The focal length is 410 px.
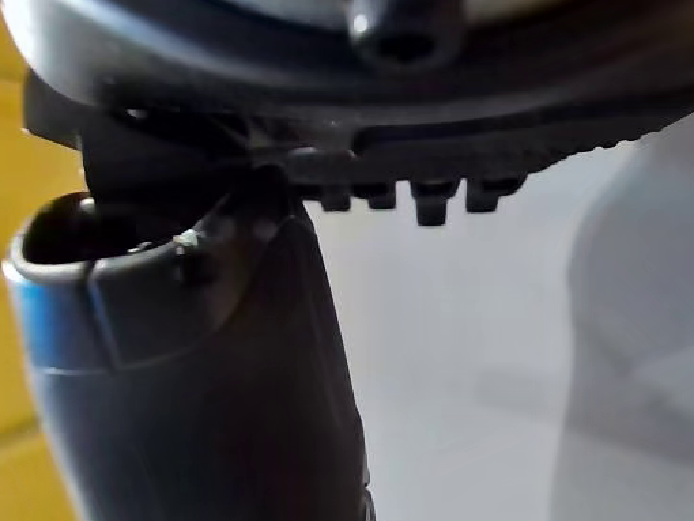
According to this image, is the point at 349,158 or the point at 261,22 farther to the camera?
the point at 349,158

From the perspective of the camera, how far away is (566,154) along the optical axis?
0.07 meters

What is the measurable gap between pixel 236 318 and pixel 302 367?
18 millimetres

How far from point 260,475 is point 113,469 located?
0.02m

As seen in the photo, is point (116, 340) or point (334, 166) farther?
point (334, 166)

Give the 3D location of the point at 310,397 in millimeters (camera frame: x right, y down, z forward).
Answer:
(-6, 25, 78)

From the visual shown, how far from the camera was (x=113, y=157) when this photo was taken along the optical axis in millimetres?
66

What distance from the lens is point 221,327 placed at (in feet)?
0.21

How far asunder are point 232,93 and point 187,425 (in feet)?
0.16

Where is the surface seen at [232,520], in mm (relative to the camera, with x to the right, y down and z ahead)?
(-19, 43, 72)

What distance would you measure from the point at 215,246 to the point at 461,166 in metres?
0.05

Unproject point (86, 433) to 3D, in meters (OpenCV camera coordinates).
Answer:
(-0.039, 0.026, 0.065)

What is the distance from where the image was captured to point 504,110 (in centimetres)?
6.1

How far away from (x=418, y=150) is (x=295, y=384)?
0.160 ft

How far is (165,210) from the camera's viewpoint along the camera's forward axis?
7.1 centimetres

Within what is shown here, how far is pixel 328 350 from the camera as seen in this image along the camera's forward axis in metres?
0.08

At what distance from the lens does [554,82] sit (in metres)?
0.06

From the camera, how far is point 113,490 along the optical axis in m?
0.07

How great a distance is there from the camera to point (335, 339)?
3.37 inches

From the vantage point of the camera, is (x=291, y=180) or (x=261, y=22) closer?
(x=261, y=22)

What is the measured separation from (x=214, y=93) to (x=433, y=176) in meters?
0.05
